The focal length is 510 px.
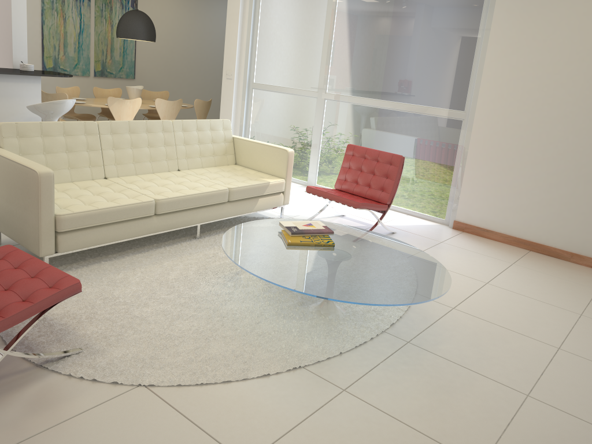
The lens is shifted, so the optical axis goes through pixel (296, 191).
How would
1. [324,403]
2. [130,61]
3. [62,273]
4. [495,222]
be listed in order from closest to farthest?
[324,403] → [62,273] → [495,222] → [130,61]

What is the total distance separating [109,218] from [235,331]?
135 cm

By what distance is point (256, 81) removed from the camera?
732cm

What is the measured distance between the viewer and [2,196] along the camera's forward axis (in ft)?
11.9

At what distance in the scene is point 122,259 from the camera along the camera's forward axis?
12.6 ft

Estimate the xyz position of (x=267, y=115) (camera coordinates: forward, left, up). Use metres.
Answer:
(7.27, 0.40, 1.08)

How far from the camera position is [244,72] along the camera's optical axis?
24.2ft

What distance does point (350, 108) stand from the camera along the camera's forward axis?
6393mm

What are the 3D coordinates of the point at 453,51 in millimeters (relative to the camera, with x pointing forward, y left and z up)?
(5492, -1690, 1509)

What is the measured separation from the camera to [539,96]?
16.3ft

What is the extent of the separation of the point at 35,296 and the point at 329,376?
151 cm

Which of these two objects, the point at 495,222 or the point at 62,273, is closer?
the point at 62,273

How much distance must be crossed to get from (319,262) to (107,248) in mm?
1875

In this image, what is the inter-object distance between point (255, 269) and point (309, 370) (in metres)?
0.62

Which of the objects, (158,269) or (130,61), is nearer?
(158,269)

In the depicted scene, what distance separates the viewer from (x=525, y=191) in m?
5.14

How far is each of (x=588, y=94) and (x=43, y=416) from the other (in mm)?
4885

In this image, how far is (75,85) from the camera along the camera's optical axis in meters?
8.79

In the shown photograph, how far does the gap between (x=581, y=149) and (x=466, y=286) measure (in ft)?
6.16

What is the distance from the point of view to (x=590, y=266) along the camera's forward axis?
484 cm

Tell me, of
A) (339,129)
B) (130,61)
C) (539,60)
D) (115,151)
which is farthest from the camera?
(130,61)

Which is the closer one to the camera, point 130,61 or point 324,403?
point 324,403

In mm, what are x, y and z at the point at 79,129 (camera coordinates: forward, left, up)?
(4254, 1800, 520)
